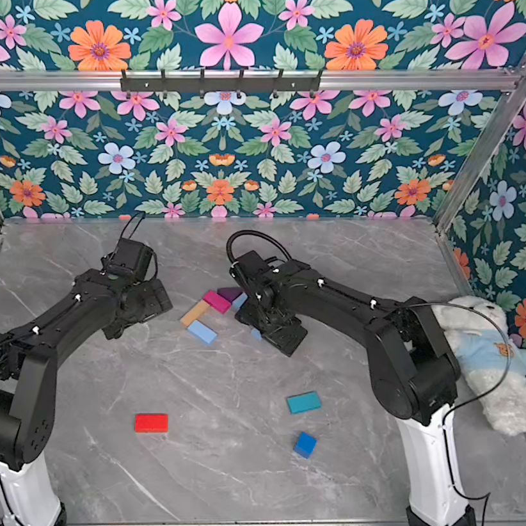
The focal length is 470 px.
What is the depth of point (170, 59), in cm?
93.1
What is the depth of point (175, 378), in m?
0.953
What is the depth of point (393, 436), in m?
0.876
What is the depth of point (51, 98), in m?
0.997
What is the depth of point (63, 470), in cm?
84.2
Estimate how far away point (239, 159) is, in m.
1.120
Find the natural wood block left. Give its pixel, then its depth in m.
(202, 308), 1.046 m
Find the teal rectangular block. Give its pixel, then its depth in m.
(306, 402), 0.919 m
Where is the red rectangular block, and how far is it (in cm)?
(143, 423), 90.3 cm
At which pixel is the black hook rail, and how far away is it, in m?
(162, 83), 0.931 m
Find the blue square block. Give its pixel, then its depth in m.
(305, 443), 0.860 m
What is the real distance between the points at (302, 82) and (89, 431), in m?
0.797
